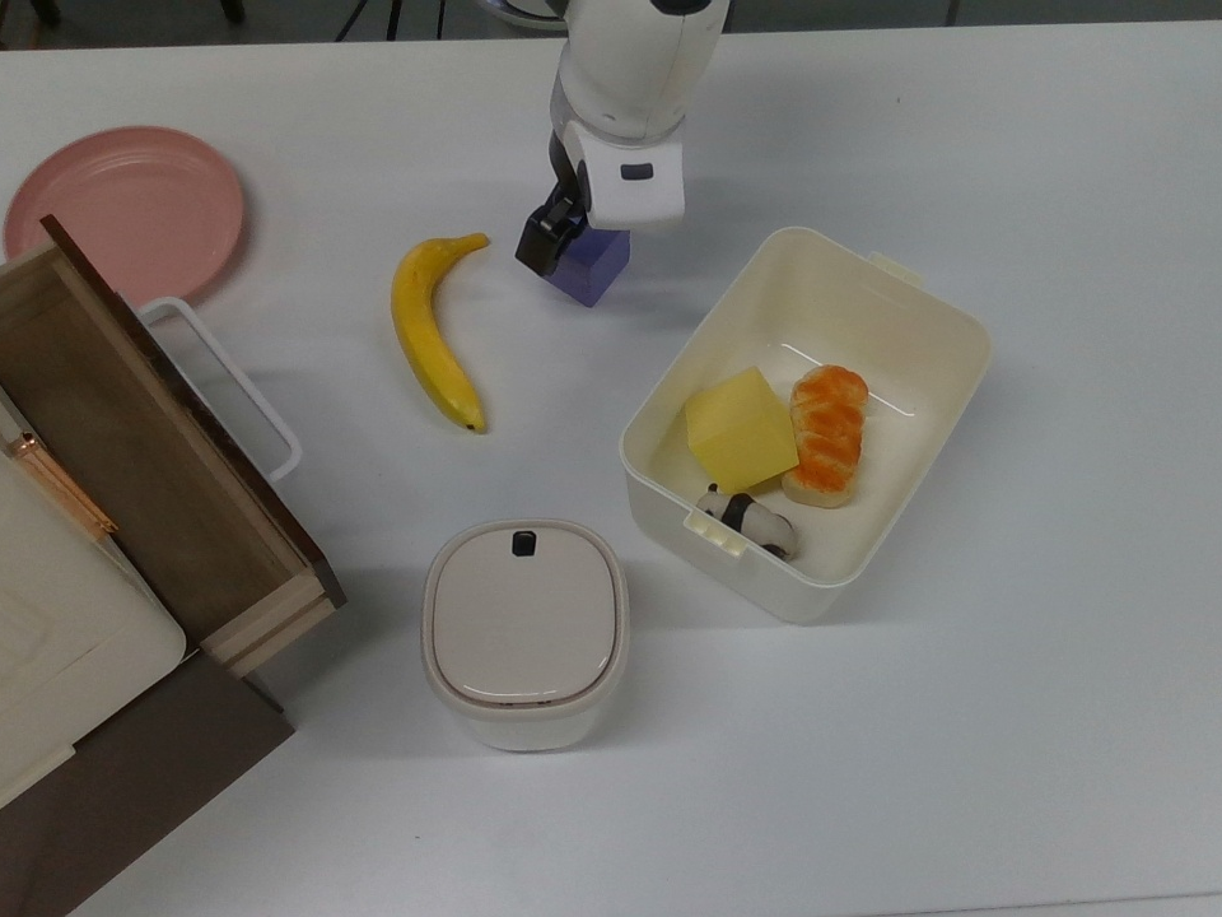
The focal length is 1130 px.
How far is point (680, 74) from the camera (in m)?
0.663
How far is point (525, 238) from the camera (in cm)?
84.2
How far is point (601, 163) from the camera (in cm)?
72.8
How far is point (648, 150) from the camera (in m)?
0.734
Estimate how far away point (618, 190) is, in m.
0.731
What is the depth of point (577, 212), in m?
0.836
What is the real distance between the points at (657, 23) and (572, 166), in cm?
18.3
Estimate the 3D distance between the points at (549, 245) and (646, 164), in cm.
12.4
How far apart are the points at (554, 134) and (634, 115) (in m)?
0.109
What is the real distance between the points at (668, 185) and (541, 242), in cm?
13.8
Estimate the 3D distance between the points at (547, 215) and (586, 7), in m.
0.202
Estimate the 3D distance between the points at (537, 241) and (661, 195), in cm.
13.6
